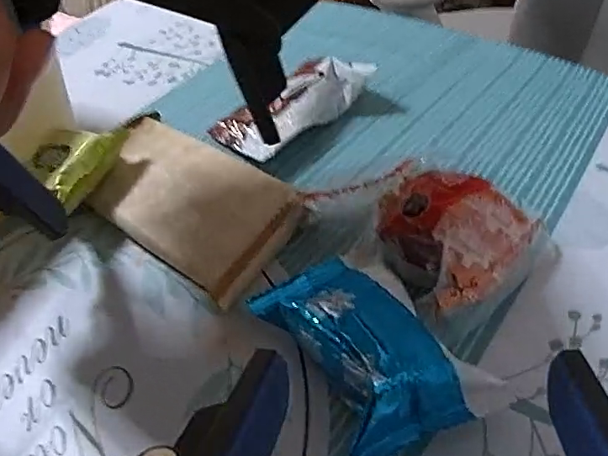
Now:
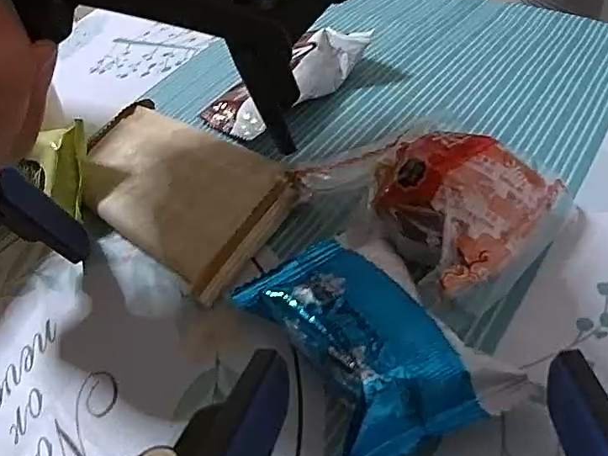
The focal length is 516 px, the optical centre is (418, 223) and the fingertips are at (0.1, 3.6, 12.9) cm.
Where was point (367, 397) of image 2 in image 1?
[376, 397]
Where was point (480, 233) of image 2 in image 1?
[472, 262]
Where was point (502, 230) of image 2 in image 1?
[490, 261]
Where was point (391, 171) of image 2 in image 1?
[394, 202]
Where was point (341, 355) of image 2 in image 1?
[353, 360]
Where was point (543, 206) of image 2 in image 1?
[525, 241]
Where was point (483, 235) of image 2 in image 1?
[475, 263]
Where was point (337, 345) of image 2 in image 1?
[349, 351]
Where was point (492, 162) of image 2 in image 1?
[485, 201]
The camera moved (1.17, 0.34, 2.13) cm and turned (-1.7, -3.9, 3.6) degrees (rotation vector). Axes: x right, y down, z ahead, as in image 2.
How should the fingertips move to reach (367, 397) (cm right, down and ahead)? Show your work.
Match in image 1: (376, 397)
Lens distortion: small
Corrected for the turn = (376, 397) rotated by (1.7, 3.9, -3.6) degrees = (422, 381)
Shift in x = 422 - 367 = 55 px
Pixels from centre = 422 - 418 = 4 px
Depth = (focal length * move right - pixels from centre * move ahead) / shift = (516 * 1.17 - 4 * 2.13) / 55 = (603.72 - 8.52) / 55 = 595.2 / 55 = 10.8 cm
Right of the camera: about -1.1 cm
Down from the camera: about 3.8 cm
From the fingertips = (right, down, depth) - fingertips = (-1.1, 3.8, 10.8) - (0.1, 3.6, 12.9) = (-1.2, 0.2, -2.1) cm
Is that point where the fingertips would close? yes
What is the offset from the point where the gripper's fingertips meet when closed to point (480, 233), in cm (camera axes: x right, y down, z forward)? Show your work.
Match in image 1: (472, 262)
Lens distortion: small
Corrected for the turn = (472, 262) rotated by (1.7, 3.9, -3.6) degrees = (510, 242)
Shift in x = 510 - 480 = 30 px
Pixels from centre = 510 - 418 = 92 px
Depth = (focal length * move right - pixels from centre * move ahead) / shift = (516 * 1.17 - 92 * 2.13) / 30 = (603.72 - 195.96) / 30 = 407.76 / 30 = 13.6 cm
Right of the camera = (x - centre x) * depth / focal length = (480 - 418) * 13.6 / 516 = 1.6 cm
Down from the camera = (y - centre y) * depth / focal length = (233 - 223) * 13.6 / 516 = 0.3 cm
From the fingertips = (right, down, depth) - fingertips = (1.6, 0.3, 13.6) - (0.1, 3.6, 12.9) = (1.5, -3.3, 0.7) cm
Is that point where the fingertips would close? no
